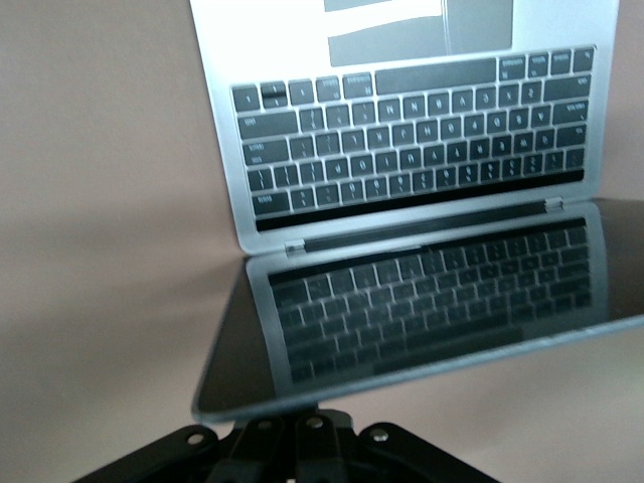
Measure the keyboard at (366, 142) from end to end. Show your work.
True size ≈ 27.0 cm
Edge pixels: (243, 158), (587, 114)
Size in pixels = √((587 − 243)² + (158 − 114)²) = 347 px
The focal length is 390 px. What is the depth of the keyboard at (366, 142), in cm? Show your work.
Distance from the camera = focal length × true size / size in pixels = 390 × 27.0 / 347 = 30.3 cm
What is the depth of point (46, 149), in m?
0.259
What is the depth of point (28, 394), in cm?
31.1
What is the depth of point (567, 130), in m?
0.308
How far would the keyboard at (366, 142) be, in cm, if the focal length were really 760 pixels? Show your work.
Distance from the camera = focal length × true size / size in pixels = 760 × 27.0 / 347 = 59.1 cm
